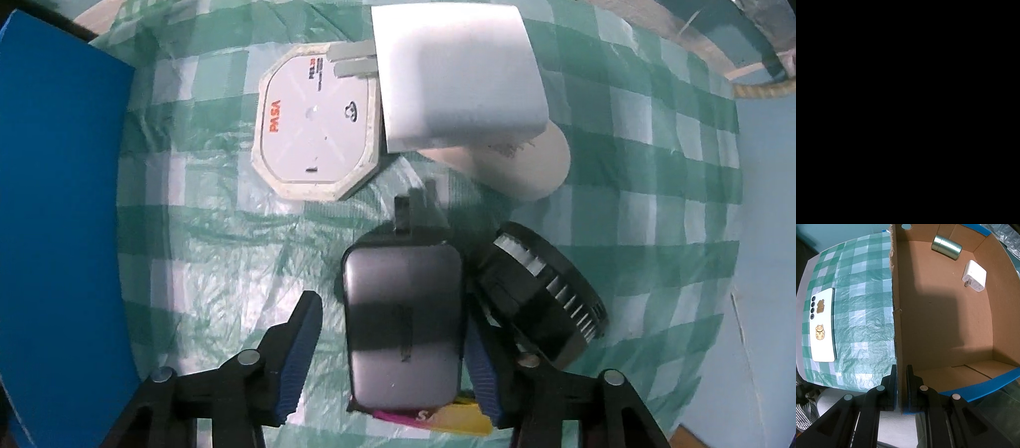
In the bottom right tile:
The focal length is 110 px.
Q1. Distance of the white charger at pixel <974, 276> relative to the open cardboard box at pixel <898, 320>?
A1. Somewhere around 7.9 in.

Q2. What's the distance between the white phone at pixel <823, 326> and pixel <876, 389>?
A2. Estimated: 7.3 in.

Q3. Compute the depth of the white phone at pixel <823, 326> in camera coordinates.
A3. Estimated at 6.4 in.

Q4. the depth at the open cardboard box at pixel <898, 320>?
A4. About 2.9 in.

